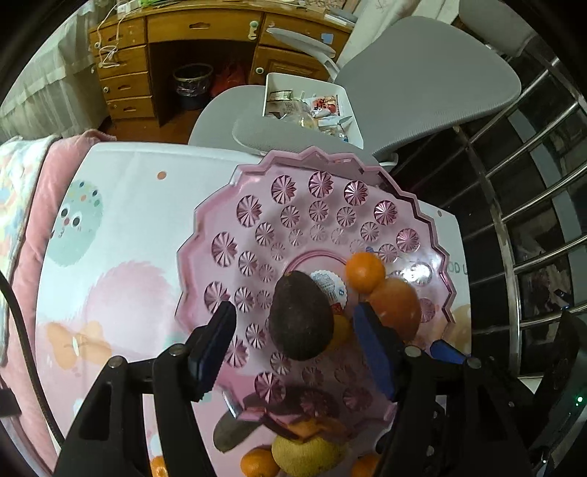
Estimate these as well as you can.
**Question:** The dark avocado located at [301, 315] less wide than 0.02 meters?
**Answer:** No.

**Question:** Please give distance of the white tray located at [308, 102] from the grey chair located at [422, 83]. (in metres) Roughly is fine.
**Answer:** Approximately 0.38 meters.

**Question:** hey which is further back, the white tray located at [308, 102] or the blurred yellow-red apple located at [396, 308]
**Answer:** The white tray.

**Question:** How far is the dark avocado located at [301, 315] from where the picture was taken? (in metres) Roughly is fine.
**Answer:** Approximately 0.17 meters.

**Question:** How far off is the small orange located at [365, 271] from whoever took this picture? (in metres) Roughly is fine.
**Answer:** Approximately 0.22 meters.

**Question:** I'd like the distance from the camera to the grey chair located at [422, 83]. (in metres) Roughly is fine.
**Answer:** Approximately 0.30 meters.

